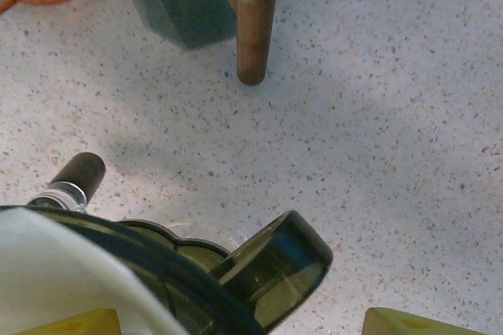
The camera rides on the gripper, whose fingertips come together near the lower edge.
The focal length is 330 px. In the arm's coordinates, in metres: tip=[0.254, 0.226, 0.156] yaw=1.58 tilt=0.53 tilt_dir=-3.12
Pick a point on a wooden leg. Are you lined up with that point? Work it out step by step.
Wooden leg: pixel (254, 9)
Going straight down, the gripper lands at: (240, 325)
Gap right in the picture ≈ 0.008 m
Gap up in the picture ≈ 0.131 m
Picture right, in the arm's axes = (cos(yaw), sin(yaw)) = (cos(1.58), sin(1.58)) = (-0.009, 1.000)
Picture up, in the arm's axes = (-sin(yaw), cos(yaw)) = (-1.000, -0.009)
Move = gap right · picture right + gap up · picture up = 0.008 · (-0.009, 1.000) + 0.131 · (-1.000, -0.009) = (-0.131, 0.007) m
New position = tip + move = (0.254, 0.226) + (-0.131, 0.007) = (0.123, 0.233) m
Distance to move = √((-0.131)² + 0.007²) = 0.131 m
Lined up (within 0.02 m)? 0.131 ≥ 0.02, so no
